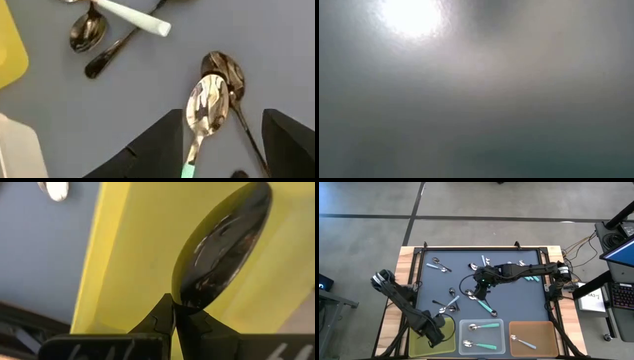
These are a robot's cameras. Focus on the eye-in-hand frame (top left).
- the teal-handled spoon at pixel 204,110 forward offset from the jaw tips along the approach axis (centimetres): 16.4
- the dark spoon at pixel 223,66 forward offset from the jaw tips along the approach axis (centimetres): 18.2
